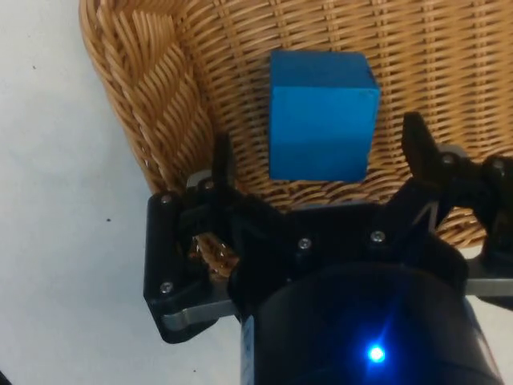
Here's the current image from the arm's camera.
Which way, right or left, would the weave travel in the picture if someone kicked it straight at the cube near x=321, y=116? Answer: right
For an observer opposite the camera and looking at it, does the weave appear to the left of the cube near x=321, y=116? Answer: no
